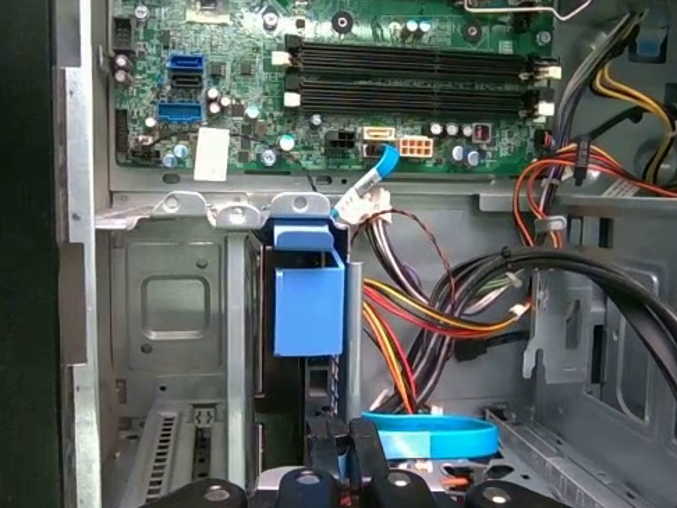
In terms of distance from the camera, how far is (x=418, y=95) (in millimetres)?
301

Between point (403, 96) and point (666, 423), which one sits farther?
point (403, 96)

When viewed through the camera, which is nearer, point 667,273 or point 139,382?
point 667,273

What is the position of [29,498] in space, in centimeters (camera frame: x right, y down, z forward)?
(-7.8, 6.2, 13.7)

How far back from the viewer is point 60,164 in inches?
5.20

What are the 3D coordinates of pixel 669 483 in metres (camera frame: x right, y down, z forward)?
(0.144, 0.100, 0.251)

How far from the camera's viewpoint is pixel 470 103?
308mm

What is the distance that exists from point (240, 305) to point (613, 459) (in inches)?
8.84

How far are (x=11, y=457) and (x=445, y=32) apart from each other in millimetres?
282

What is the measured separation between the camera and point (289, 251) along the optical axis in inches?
6.34

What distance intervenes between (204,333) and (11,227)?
18.9 cm

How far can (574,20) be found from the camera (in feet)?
1.077

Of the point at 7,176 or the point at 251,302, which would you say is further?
the point at 251,302

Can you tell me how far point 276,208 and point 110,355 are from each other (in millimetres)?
182

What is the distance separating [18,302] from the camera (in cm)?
13.0

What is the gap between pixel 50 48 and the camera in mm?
126

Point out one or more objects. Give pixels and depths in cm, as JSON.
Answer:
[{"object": "small white sticker", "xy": [211, 153], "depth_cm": 22.9}, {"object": "motherboard", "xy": [333, 16], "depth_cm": 29.0}]

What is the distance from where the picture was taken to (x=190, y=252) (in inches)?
11.94
